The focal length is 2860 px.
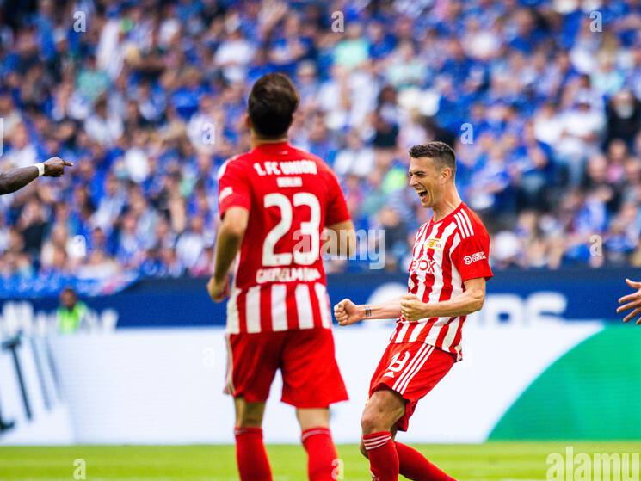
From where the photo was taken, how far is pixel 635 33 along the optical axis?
4209 centimetres

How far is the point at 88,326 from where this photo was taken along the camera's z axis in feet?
119

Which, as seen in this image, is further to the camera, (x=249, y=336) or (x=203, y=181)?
(x=203, y=181)

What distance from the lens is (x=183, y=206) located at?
42465 millimetres

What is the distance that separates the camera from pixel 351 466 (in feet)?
97.8

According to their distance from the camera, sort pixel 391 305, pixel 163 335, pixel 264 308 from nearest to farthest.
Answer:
1. pixel 264 308
2. pixel 391 305
3. pixel 163 335

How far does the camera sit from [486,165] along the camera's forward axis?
133 ft

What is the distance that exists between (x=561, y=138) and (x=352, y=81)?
4.95 metres

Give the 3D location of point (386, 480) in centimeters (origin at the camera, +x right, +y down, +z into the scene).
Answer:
(39, 142, 1685)

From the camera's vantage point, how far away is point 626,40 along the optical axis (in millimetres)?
41962

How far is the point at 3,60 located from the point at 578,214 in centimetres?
1420

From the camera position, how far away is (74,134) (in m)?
46.1

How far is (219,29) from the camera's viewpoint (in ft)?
156

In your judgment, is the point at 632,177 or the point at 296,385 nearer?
the point at 296,385

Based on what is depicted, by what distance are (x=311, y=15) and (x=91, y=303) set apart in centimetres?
1158

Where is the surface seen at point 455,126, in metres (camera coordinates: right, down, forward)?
(2.00, -1.68, 42.30)

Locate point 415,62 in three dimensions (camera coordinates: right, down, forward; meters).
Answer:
(1.45, -2.73, 43.85)

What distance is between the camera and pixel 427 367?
56.2 feet

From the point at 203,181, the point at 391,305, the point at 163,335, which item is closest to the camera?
the point at 391,305

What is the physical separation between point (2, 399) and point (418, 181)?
19437 millimetres

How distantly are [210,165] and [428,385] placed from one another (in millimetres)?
26698

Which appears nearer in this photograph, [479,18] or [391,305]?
[391,305]

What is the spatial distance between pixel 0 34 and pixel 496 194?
13238 millimetres
